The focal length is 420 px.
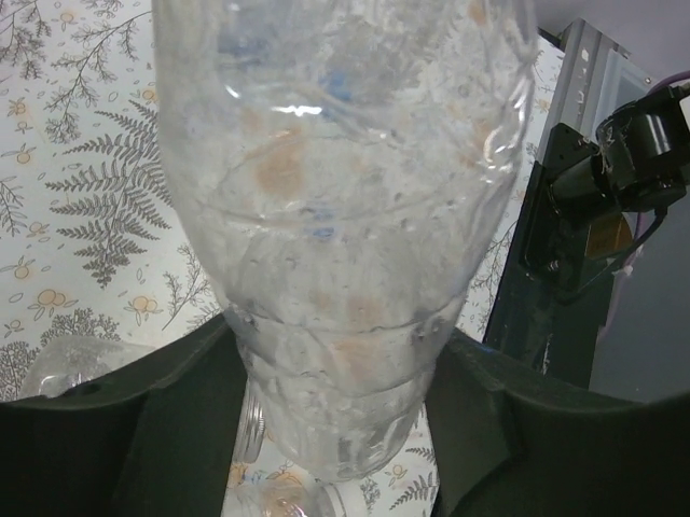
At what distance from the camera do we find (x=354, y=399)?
0.107 metres

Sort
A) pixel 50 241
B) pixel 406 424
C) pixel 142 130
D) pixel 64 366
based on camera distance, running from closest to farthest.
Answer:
pixel 406 424 → pixel 64 366 → pixel 50 241 → pixel 142 130

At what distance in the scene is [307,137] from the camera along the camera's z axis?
0.081 m

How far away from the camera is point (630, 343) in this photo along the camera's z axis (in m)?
0.443

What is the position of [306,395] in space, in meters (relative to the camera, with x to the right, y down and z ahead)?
(-0.008, 0.035, 0.110)

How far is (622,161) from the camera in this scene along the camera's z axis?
1.163 feet

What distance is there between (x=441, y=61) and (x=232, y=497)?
0.990 feet

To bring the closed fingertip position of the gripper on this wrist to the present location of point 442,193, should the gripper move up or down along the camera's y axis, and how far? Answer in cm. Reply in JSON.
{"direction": "up", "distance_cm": 3.2}

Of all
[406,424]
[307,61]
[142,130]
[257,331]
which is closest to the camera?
[307,61]

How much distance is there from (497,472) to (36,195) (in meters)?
0.350

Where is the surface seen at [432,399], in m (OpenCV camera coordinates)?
(0.026, 0.037, 0.116)

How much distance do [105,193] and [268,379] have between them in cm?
27.3

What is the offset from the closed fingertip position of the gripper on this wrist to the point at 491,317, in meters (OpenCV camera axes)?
(0.146, 0.033, 0.245)

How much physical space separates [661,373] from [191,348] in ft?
1.712

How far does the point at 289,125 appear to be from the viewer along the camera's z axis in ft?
0.264

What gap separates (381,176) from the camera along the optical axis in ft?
0.268

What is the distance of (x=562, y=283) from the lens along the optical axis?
1.397ft

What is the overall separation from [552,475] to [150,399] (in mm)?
62

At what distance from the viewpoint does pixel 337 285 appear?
0.288 feet

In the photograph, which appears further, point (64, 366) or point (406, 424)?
point (64, 366)

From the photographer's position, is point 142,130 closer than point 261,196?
No

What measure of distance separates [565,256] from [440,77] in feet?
1.379

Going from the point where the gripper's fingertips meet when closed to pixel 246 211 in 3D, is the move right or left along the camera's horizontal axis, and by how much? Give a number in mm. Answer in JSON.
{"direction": "left", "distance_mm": 17}

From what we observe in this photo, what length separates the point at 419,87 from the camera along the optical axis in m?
0.080

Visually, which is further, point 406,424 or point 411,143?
point 406,424

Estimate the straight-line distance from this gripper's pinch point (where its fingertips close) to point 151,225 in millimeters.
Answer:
229

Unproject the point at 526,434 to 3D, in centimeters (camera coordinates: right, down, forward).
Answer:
(2.6, 2.4, 5.8)
